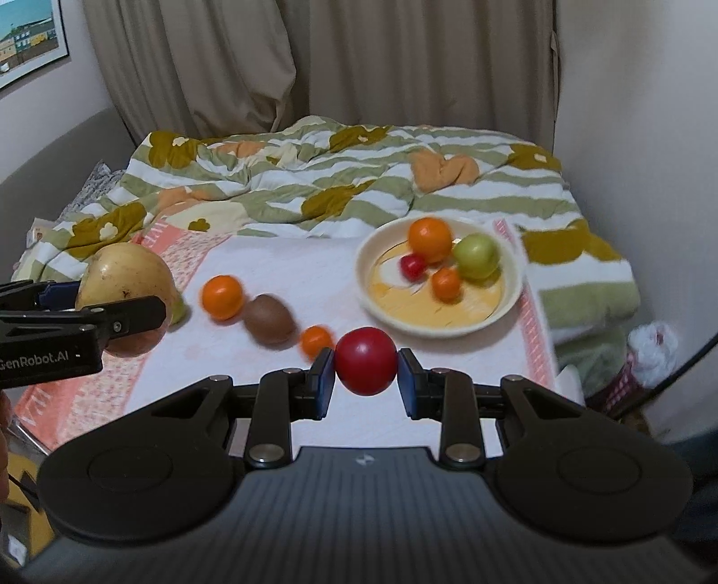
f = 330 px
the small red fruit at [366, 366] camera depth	0.129m
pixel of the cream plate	[507, 297]
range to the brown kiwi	0.344m
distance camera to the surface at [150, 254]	0.173m
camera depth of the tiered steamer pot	no tiered steamer pot in this image
